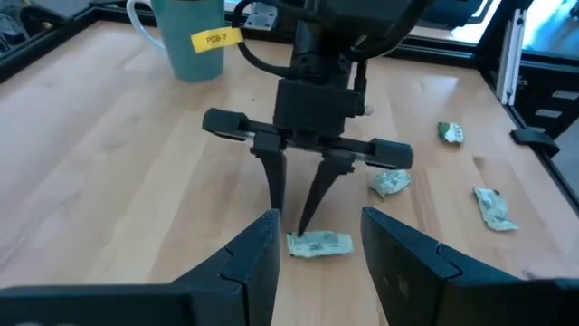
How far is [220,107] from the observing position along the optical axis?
39.8cm

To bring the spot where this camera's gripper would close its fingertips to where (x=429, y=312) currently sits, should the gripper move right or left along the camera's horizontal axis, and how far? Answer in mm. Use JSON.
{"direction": "right", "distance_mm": 20}

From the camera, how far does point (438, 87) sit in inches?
19.00

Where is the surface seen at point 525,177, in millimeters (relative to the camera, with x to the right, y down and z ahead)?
(281, 14, 349)

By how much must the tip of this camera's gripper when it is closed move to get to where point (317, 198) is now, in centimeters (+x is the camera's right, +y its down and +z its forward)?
(1.2, 0.9, 14.5)

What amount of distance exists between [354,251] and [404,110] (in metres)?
0.253

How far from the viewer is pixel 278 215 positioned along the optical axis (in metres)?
0.100

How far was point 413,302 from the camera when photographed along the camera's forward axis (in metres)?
0.070

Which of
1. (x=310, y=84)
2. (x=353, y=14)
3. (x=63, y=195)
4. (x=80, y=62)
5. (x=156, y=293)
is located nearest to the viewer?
(x=156, y=293)

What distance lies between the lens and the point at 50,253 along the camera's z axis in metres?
0.241

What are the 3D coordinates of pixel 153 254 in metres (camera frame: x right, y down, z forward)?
(-0.118, 0.075, 0.248)

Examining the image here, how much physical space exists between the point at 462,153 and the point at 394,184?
12.3cm

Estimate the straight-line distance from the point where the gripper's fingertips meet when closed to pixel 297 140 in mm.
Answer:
141

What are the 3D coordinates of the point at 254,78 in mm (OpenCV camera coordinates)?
(-58, -136, 455)

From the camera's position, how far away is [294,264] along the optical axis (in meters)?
0.252

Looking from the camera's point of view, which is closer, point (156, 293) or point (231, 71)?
point (156, 293)

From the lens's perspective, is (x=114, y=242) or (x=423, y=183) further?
(x=423, y=183)

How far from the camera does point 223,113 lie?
0.808ft

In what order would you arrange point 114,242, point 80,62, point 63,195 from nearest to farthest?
point 114,242 → point 63,195 → point 80,62

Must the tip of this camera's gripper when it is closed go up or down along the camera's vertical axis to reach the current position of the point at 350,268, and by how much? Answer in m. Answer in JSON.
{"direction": "down", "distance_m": 0.069}

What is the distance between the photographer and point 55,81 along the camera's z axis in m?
0.406

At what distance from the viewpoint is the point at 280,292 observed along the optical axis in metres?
0.235

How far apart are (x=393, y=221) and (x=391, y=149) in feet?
0.502

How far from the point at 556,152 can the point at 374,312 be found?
360 millimetres

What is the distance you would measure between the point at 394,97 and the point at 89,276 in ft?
1.422

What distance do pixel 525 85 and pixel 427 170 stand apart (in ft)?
1.228

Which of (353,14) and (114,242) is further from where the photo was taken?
(114,242)
